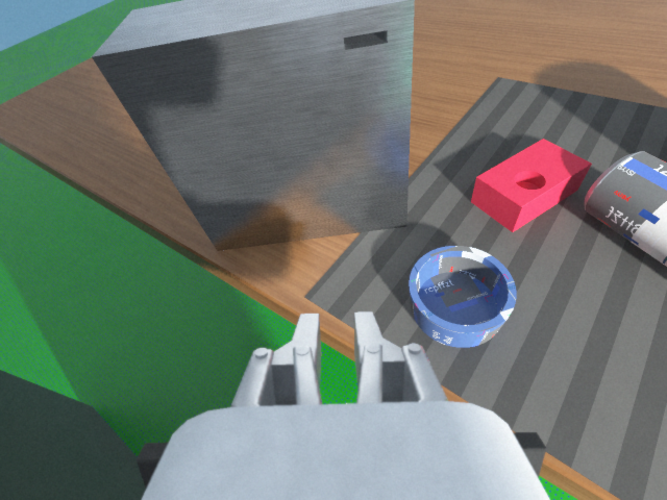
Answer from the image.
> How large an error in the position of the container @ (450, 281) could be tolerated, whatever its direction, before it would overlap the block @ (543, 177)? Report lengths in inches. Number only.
2.0
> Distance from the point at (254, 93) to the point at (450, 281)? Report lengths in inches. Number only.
7.3
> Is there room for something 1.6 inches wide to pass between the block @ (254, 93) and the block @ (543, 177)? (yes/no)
Yes
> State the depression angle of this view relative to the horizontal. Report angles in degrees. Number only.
51
